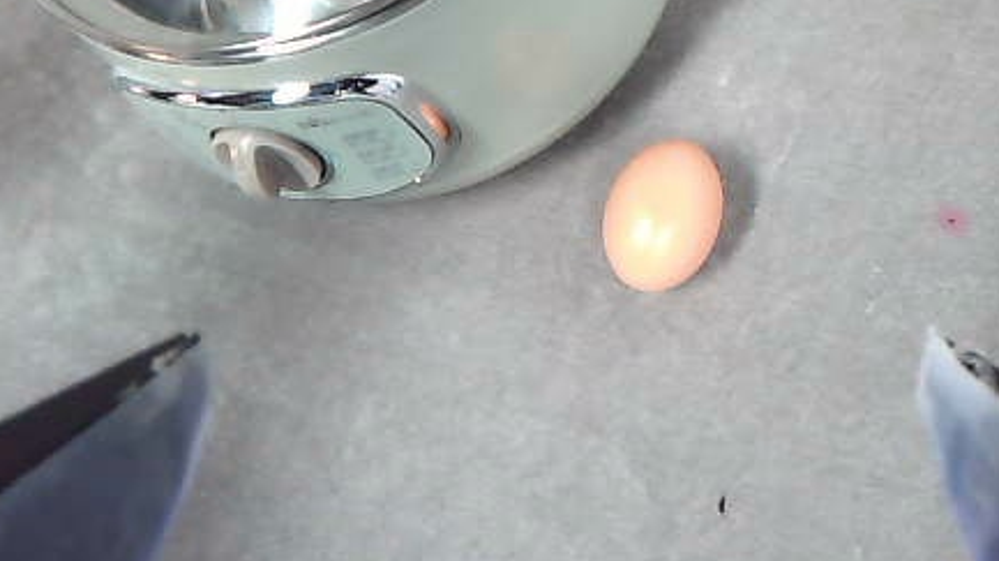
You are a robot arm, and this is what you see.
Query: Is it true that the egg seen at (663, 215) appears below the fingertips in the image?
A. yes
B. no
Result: B
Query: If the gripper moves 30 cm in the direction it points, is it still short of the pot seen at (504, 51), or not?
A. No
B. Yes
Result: A
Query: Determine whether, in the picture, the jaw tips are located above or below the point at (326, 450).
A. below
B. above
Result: B
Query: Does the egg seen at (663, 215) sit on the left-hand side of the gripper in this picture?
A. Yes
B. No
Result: B
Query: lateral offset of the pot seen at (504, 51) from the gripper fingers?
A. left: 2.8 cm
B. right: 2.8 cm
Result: A
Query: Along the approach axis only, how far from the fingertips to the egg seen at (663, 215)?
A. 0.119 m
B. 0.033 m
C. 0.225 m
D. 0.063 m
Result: C
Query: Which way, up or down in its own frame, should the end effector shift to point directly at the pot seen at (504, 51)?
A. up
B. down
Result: B
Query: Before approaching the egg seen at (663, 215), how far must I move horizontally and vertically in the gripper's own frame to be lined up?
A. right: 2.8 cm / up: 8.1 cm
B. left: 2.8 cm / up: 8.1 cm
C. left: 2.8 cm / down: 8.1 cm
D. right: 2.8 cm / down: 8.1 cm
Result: D
